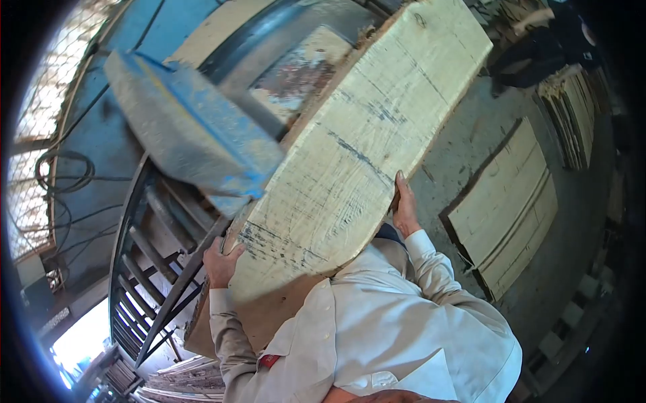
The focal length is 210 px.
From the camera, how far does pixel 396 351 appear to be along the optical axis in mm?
174

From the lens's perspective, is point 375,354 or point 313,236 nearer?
point 375,354

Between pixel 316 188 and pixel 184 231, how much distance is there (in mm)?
488

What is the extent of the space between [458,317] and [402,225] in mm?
319

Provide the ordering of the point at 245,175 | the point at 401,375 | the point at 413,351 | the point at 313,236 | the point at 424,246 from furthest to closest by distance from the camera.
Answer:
the point at 313,236 → the point at 424,246 → the point at 245,175 → the point at 413,351 → the point at 401,375

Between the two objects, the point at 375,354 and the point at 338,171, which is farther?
the point at 338,171

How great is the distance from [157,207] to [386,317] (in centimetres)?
75.5

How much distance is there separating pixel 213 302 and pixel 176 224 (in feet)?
1.016

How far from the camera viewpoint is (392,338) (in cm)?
19.7

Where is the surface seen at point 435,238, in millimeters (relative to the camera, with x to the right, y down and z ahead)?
(890, 285, 1466)

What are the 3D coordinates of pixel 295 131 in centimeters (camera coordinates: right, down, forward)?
(-6.1, -14.7, 40.2)

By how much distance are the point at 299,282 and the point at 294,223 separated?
0.200m

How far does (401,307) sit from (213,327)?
1.412ft

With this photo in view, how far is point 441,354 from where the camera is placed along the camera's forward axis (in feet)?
0.494

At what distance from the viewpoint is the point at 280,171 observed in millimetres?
428

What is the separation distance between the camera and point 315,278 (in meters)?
0.571

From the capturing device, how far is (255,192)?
0.359 metres

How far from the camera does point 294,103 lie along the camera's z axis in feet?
1.652

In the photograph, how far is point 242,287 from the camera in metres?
0.539

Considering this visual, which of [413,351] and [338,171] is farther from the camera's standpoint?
[338,171]

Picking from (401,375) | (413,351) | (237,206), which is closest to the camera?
(401,375)

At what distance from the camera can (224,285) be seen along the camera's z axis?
0.451 metres

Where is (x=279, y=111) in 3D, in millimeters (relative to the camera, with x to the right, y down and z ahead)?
(-124, -252, 515)
